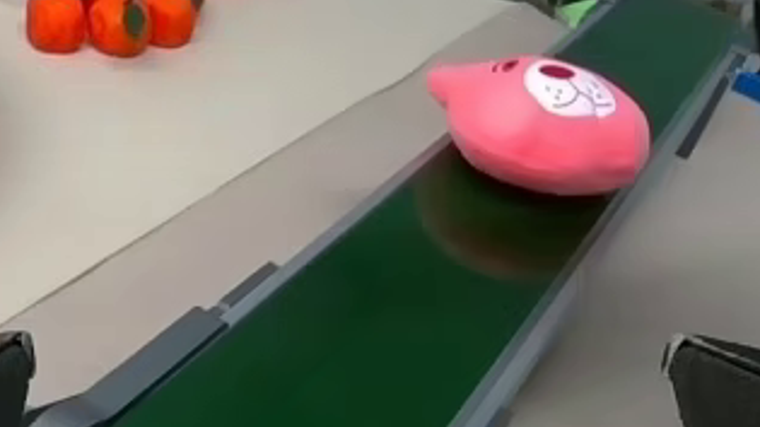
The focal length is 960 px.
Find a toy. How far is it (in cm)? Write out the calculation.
Location: (539, 124)
Edge pixels: (449, 125), (647, 125)
Apparent size = 647 - 449 = 198 px
True size: about 8.1 cm
Distance = focal length * true size / apparent size = 960 * 8.1 / 198 = 39.3 cm
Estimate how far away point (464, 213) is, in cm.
40.0
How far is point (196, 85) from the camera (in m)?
0.591
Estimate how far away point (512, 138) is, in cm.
39.1
